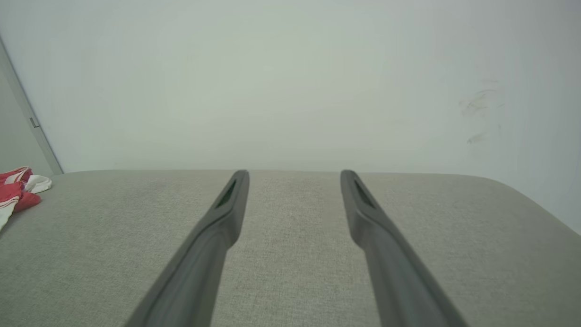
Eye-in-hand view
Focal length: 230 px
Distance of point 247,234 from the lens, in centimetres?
31.7 centimetres.
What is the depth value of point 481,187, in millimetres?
416 millimetres.
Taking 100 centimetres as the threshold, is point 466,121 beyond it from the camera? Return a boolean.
False
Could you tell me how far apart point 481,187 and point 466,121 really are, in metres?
0.245 metres.
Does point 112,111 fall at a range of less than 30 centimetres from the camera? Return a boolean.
False
